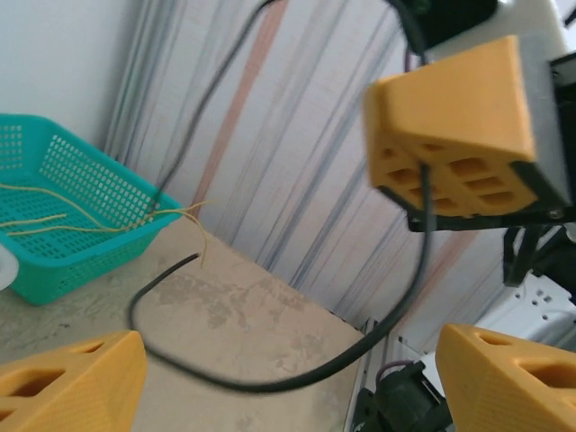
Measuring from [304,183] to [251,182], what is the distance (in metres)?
0.123

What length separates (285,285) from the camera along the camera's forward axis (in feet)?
2.374

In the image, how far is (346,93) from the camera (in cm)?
67.3

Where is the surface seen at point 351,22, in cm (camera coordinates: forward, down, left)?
(63.9, -35.2, -12.3)

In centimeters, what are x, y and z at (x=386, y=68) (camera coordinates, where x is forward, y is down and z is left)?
(63.9, -26.5, -18.7)

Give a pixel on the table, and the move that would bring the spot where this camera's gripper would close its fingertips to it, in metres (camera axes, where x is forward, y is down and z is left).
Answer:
(261, 297), offset (0.564, 0.122, 0.044)

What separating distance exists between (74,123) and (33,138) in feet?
0.622

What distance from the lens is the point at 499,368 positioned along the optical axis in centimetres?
6.7

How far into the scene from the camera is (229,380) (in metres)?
0.473

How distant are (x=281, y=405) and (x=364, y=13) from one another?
660 mm

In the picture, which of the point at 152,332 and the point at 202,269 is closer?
the point at 152,332

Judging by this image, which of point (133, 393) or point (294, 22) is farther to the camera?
point (294, 22)

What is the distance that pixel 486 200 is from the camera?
0.117 metres

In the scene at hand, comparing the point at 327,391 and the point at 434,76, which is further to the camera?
the point at 327,391

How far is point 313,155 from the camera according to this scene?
2.371ft

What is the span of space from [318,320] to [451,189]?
1.972 feet

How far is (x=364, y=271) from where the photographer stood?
2.442ft

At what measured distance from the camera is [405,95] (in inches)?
3.65
